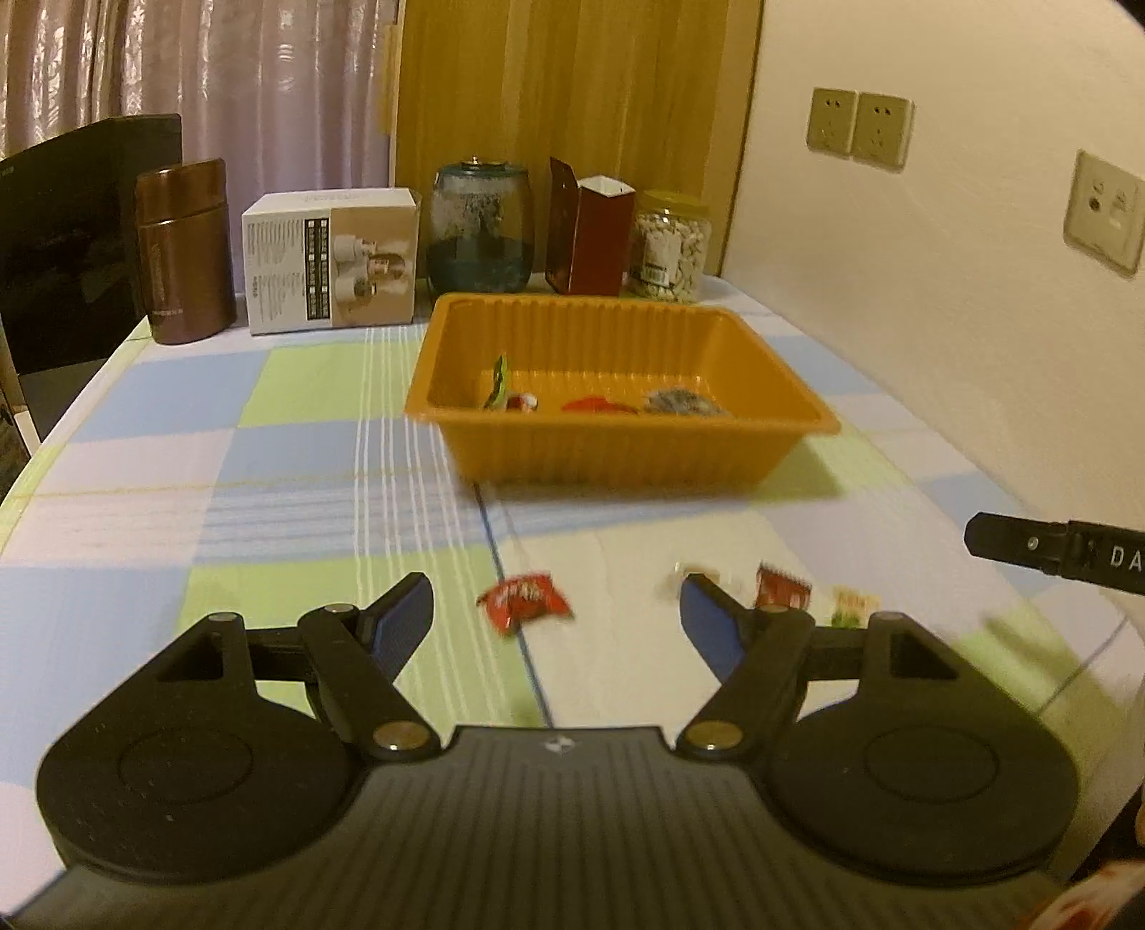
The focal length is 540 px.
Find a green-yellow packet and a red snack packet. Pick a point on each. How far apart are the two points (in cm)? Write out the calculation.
Green-yellow packet: at (854, 605), depth ≈ 26.4 cm
Red snack packet: at (527, 598), depth ≈ 25.7 cm
Offset across the image ≈ 18.5 cm
Depth offset = 26.4 − 25.7 = 0.7 cm
Straight-line distance = √(offset across the image² + depth offset²) = √(18.5² + 0.7²) = 18.5 cm
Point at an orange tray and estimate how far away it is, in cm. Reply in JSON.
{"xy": [788, 388], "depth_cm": 37.1}
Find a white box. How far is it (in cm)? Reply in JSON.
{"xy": [331, 258], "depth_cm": 48.7}
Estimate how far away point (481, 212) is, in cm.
54.4
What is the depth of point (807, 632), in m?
0.086
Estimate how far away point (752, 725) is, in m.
0.061
